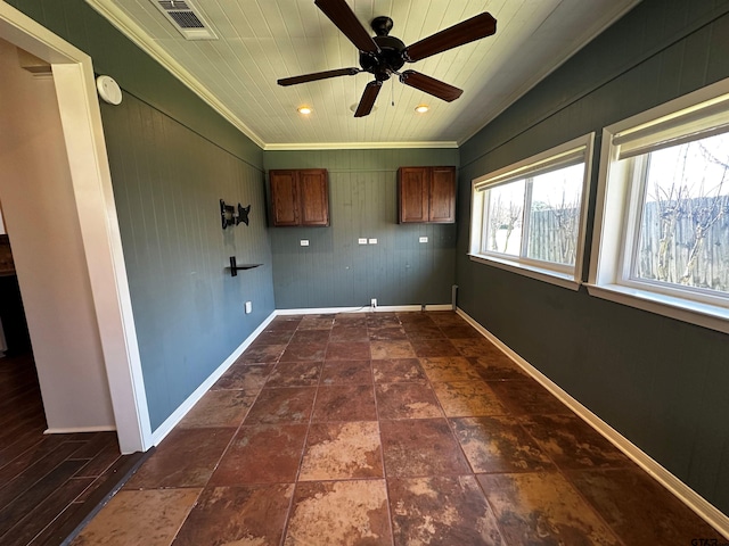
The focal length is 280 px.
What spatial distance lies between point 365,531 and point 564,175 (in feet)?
8.92

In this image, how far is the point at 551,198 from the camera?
7.91 feet

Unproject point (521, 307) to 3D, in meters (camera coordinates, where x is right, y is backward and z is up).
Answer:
(1.51, -2.69, -0.34)

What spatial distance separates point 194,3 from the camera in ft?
4.94

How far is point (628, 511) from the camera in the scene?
132 centimetres

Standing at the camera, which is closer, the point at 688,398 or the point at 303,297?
the point at 688,398

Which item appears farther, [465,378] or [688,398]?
[465,378]

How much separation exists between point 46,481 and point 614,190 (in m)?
3.70

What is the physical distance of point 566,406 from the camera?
2.09 m

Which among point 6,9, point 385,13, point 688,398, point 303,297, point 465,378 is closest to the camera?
point 6,9

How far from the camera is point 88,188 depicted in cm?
146

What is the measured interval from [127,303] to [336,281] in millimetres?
2984

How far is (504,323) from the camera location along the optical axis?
3.02m

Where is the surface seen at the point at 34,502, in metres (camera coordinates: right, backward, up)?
(-1.67, -1.41, -1.16)

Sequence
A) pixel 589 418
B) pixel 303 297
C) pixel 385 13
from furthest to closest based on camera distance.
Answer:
pixel 303 297
pixel 589 418
pixel 385 13

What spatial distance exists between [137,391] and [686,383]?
9.72ft

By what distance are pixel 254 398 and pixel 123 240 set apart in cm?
149

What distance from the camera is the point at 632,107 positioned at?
5.12 ft

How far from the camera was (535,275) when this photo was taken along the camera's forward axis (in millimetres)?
2420

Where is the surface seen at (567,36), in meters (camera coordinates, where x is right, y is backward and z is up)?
(1.33, -1.82, 1.55)

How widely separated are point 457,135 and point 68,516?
15.7ft

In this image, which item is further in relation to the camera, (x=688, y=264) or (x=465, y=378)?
(x=465, y=378)

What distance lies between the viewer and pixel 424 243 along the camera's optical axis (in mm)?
4371
